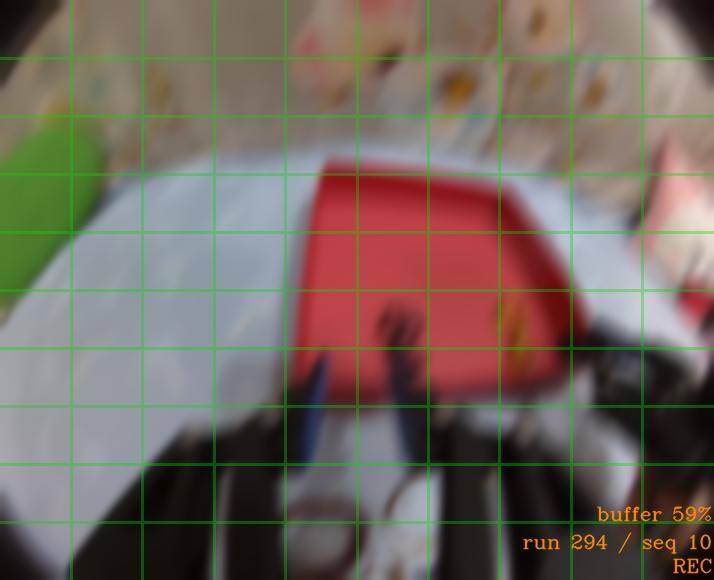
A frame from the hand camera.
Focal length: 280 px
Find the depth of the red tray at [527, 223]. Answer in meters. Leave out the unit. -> 0.268
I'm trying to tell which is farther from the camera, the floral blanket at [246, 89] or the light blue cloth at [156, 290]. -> floral blanket
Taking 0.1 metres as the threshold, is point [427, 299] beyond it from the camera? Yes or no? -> Yes.
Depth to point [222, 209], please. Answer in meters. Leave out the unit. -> 0.279
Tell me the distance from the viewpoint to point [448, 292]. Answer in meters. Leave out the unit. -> 0.243
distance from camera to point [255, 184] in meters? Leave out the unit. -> 0.313
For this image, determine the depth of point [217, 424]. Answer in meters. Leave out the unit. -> 0.146
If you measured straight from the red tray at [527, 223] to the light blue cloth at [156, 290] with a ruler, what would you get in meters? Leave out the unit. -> 0.395
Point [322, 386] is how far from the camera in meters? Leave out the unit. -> 0.103
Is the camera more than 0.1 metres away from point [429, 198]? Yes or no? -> Yes.
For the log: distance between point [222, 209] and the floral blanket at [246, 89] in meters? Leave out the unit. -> 0.207
